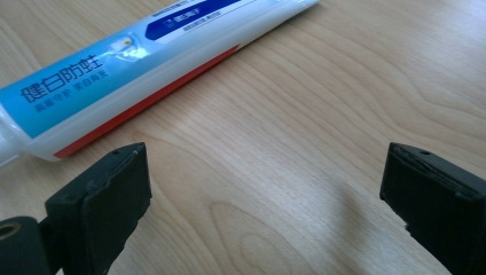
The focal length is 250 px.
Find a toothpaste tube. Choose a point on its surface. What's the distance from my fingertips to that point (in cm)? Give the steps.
Where the fingertips would meet: pixel (262, 151), depth ~ 11.2 cm
Toothpaste tube: pixel (142, 63), depth ~ 11.8 cm
Forward = object depth - fingertip depth = 11.8 - 11.2 = 0.6 cm
Right of the fingertips ~ -5.6 cm
Down from the fingertips ~ -4.1 cm
Distance = sqrt(forward**2 + right**2 + down**2) = sqrt(0.6**2 + (-5.6)**2 + (-4.1)**2) = 7.0 cm
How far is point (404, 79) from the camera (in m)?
0.145
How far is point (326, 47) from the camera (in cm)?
15.7
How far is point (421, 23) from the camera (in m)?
0.165
